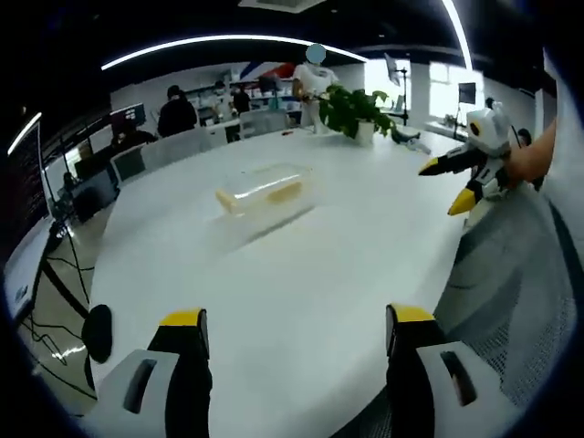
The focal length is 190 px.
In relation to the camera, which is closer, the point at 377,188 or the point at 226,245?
the point at 226,245

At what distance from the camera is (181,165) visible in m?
0.805

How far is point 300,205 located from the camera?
0.369 m

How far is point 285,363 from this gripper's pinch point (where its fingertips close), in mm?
95

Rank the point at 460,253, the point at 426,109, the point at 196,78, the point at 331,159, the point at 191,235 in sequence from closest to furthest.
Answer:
the point at 460,253 < the point at 191,235 < the point at 331,159 < the point at 196,78 < the point at 426,109

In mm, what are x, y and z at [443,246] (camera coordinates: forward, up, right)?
(258, -46, 248)

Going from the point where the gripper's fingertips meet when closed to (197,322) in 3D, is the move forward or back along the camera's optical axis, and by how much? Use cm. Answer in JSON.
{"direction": "back", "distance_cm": 4.2}

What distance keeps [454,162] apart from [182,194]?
0.668 m

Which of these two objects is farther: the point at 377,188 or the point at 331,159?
the point at 331,159

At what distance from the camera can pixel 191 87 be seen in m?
3.498

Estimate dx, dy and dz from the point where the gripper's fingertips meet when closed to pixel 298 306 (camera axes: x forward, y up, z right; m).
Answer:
(0.085, -0.050, 0.005)

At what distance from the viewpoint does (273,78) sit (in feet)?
11.411

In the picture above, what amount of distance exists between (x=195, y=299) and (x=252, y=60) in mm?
5783

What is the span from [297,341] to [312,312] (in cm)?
4.0

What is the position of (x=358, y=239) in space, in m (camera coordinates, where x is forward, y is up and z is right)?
(0.296, -0.032, 0.097)

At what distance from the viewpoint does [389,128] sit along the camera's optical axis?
731mm

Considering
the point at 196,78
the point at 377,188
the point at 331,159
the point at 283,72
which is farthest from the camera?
the point at 283,72

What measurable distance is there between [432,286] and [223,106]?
13.959 feet

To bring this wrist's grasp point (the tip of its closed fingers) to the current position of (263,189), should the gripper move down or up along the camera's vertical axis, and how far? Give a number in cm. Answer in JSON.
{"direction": "up", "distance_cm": 9.8}

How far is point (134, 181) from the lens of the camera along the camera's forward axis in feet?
2.457

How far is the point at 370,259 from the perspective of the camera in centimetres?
26.0

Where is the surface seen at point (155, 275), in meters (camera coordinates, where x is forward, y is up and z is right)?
(0.249, -0.092, -0.235)

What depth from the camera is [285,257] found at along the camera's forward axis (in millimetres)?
277

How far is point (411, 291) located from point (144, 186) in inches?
37.03

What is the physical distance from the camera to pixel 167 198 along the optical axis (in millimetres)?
491

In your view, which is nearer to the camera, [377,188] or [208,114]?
[377,188]

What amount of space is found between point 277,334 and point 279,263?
0.107 metres
